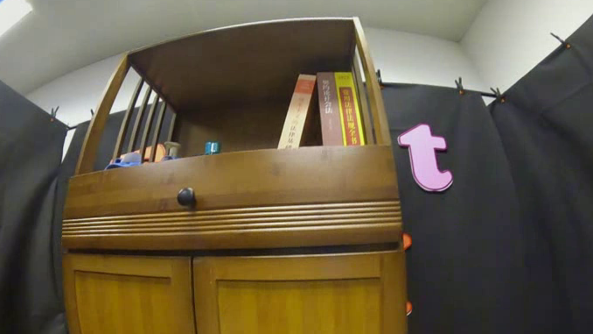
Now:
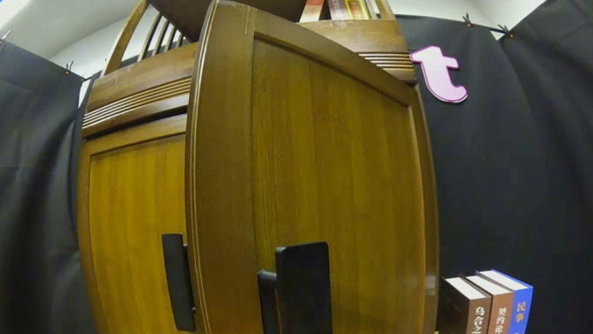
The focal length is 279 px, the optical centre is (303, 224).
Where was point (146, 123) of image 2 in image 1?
[129, 256]
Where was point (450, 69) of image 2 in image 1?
[438, 151]
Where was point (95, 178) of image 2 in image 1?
[82, 295]
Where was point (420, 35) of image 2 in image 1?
[409, 109]
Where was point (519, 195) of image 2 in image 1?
[494, 282]
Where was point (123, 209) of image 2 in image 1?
out of view
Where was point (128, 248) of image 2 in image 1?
out of view
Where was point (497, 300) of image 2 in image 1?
out of view
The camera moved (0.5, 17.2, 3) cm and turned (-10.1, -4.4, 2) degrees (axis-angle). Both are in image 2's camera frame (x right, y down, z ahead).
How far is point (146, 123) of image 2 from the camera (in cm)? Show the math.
Match in image 1: (129, 256)
Lens distortion: too large to triangulate
Estimated depth ≈ 35.8 cm
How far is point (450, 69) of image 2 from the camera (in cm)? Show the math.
Match in image 1: (438, 151)
Lens distortion: too large to triangulate
Estimated depth ≈ 75.6 cm
